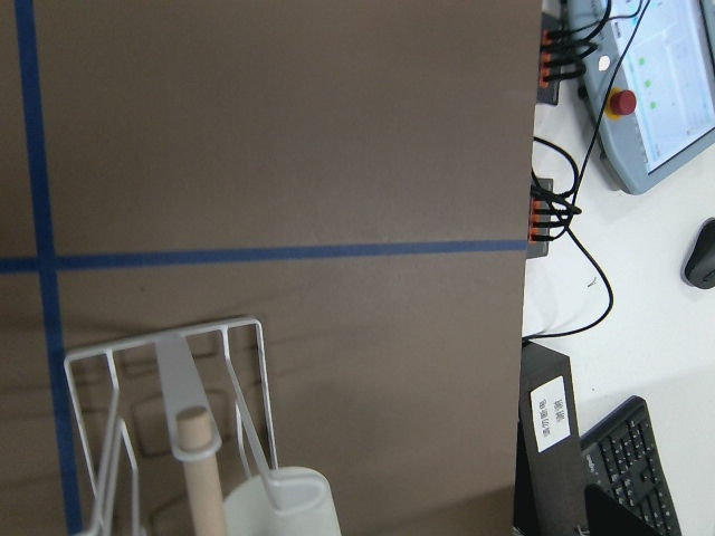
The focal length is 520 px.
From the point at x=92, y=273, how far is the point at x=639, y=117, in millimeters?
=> approx. 625 millimeters
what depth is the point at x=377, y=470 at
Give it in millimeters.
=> approx. 465 millimeters
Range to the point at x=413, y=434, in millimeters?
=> approx. 475 millimeters
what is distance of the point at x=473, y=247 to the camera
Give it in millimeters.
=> approx. 471 millimeters
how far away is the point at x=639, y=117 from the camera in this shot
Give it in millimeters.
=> approx. 633 millimeters
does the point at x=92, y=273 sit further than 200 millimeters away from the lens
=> yes
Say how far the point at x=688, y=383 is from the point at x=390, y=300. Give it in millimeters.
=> approx. 622 millimeters
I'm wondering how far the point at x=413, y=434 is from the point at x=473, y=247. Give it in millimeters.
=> approx. 181 millimeters
